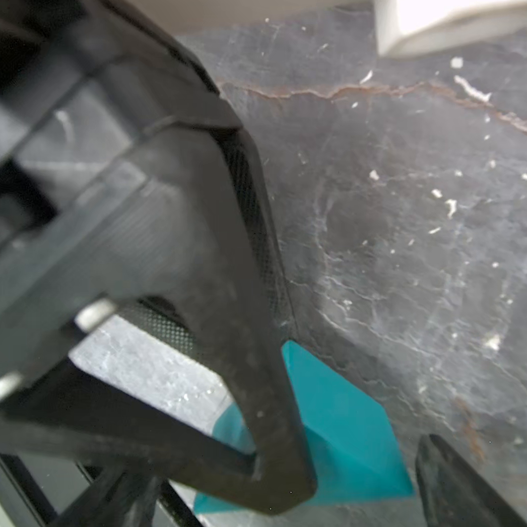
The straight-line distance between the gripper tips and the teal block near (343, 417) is 0.02 metres.
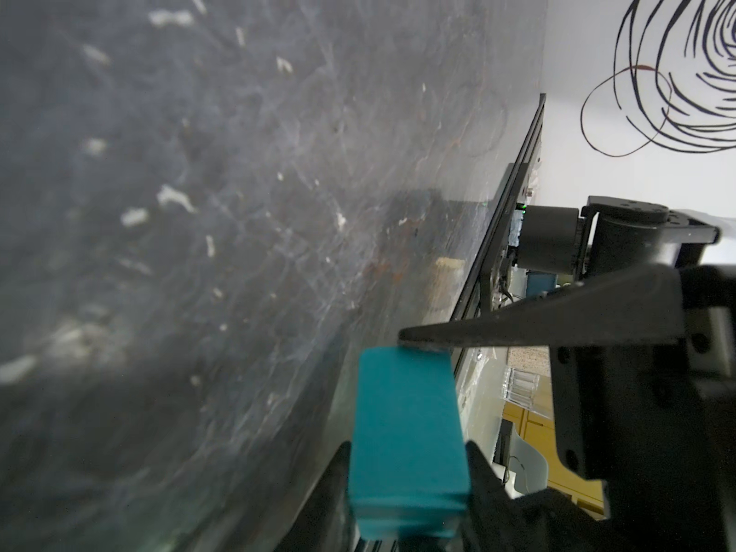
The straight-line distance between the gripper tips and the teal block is 0.02 metres.
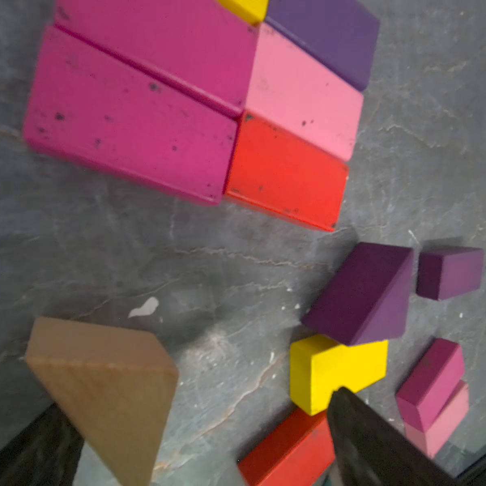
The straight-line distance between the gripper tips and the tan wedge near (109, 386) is 0.04 metres.
